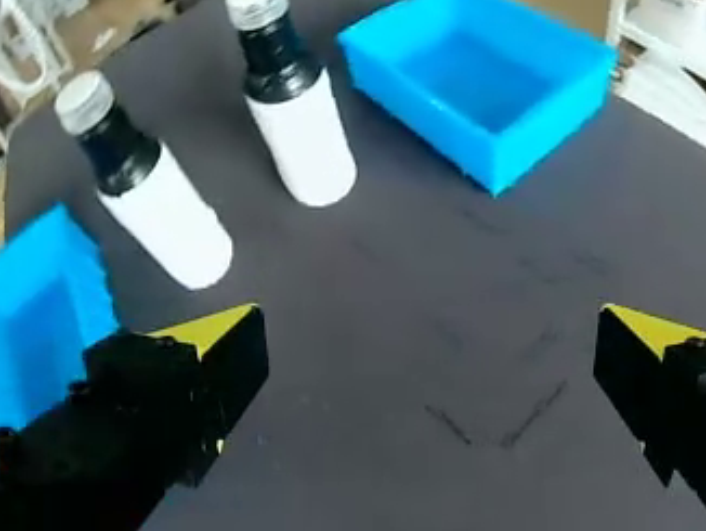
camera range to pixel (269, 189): 43.1 cm
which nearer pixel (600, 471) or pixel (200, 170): pixel (600, 471)
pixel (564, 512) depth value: 24.6 cm
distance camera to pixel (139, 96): 57.7 cm
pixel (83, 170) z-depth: 51.8 cm
